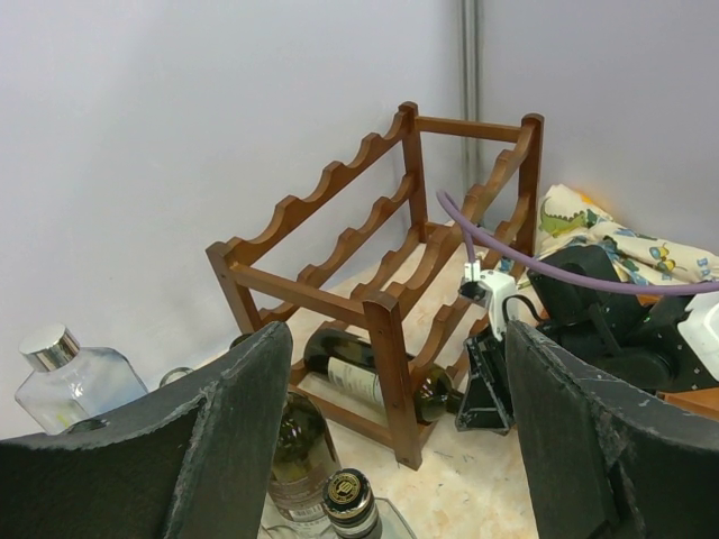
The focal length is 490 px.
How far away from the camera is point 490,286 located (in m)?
0.48

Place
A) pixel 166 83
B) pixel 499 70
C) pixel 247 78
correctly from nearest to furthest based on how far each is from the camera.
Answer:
pixel 166 83
pixel 247 78
pixel 499 70

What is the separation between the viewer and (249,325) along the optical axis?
1.925ft

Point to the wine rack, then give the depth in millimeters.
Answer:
[338, 213], 839 millimeters

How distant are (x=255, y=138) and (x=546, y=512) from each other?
2.178 ft

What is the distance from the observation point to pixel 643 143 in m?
0.68

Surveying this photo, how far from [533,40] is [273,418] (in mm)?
786

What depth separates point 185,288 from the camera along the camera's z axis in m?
0.73

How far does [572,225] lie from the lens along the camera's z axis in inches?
29.83

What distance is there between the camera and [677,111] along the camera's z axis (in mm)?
623

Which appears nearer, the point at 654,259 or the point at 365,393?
the point at 365,393

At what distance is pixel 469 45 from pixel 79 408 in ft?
2.53

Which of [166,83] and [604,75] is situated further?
[604,75]

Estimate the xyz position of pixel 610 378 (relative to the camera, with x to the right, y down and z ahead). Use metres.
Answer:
(0.051, 0.022, 0.094)

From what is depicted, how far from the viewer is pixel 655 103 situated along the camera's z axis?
2.103 feet

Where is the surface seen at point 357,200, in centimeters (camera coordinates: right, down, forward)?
(-0.1, -12.0, 85.0)

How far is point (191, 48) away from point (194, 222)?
22.5 cm

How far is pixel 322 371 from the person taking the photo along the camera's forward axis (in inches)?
26.86
